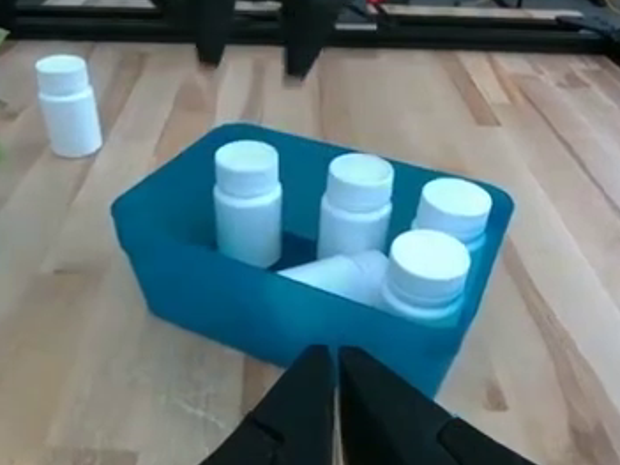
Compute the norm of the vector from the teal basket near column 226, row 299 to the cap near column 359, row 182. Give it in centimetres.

9.4

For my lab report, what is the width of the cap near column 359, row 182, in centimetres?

3.3

